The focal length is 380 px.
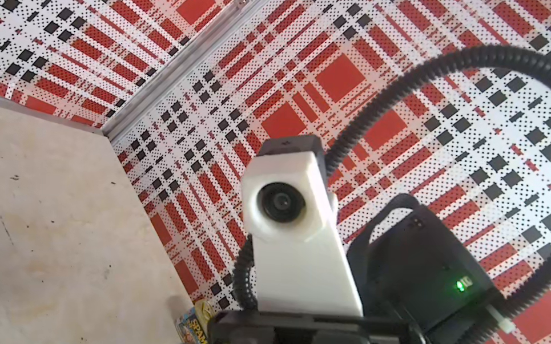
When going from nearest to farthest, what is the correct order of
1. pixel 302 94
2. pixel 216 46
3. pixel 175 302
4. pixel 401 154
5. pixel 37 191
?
pixel 37 191 < pixel 175 302 < pixel 401 154 < pixel 302 94 < pixel 216 46

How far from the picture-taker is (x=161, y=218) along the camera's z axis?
851mm

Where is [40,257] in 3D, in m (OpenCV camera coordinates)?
(-0.311, 0.107, 0.475)

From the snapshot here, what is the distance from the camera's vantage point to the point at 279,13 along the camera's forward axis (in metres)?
0.823

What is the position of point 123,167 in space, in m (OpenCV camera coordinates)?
(-0.337, -0.010, 0.808)

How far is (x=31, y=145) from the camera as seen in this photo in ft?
1.916

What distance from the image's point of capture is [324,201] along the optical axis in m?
0.173

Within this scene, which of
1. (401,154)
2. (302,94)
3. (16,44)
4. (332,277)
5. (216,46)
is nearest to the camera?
(332,277)

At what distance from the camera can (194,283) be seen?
0.821 m

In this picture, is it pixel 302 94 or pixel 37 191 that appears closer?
pixel 37 191

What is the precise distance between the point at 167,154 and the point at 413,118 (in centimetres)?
51.1

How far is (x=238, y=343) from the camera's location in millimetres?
95

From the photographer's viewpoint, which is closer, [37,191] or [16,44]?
[37,191]

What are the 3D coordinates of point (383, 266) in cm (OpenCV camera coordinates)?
(6.4, 5.3, 25.4)

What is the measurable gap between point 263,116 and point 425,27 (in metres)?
0.338

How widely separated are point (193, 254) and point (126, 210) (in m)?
0.178

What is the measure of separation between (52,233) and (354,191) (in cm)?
52.6

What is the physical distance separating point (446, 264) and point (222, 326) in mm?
131

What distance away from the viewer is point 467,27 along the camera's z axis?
737mm

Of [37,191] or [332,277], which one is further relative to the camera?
[37,191]

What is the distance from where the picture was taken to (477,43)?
0.731 m

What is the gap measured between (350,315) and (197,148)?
68.9 centimetres

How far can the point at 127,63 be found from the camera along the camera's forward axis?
30.19 inches
